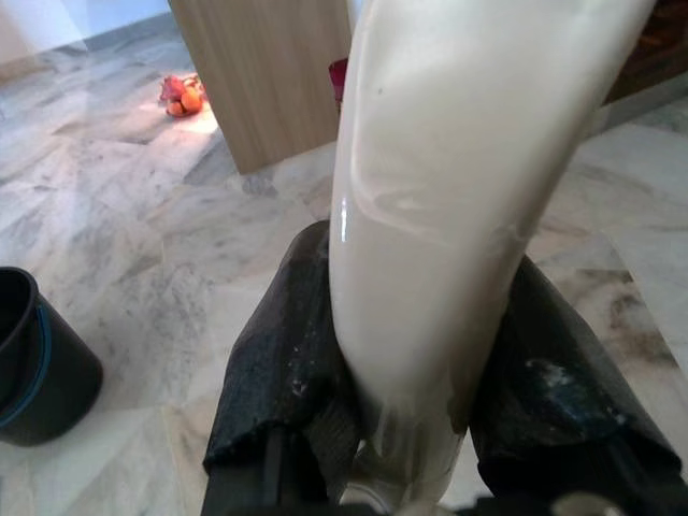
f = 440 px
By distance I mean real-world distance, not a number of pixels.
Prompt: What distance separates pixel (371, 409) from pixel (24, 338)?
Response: 92.7 centimeters

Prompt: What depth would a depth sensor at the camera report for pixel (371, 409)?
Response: 6.9 centimeters

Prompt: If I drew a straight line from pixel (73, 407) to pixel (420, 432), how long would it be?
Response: 104.3 centimeters

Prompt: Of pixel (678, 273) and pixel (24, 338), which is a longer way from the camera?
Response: Pixel (678, 273)

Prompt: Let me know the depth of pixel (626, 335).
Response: 85.4 centimeters

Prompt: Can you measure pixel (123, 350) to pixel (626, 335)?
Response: 109.4 centimeters

